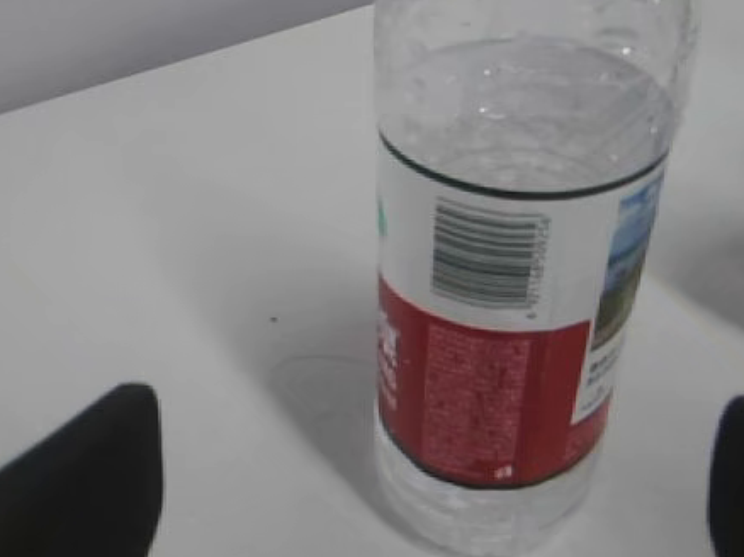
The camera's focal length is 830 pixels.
For the gripper to line up with the bottle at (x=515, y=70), what vertical move in the end effector's frame is needed?
Options: 0.042 meters up | 0.042 meters down
Answer: 0.042 meters up
Which way and how far, horizontally and vertically, to line the fingers up with the barcode?
Answer: 0.009 meters right, then 0.007 meters up.
Along the tool's pointing axis, how far past the tip is the bottle?
Options: 0.051 meters | 0.027 meters
Answer: 0.051 meters
how much to nudge the hand left or right for the bottle
Answer: 0.013 meters right.
The barcode: how far in front of the fingers, along the direction the hand points?
Options: 0.047 meters | 0.010 meters | 0.021 meters | 0.103 meters
Answer: 0.047 meters
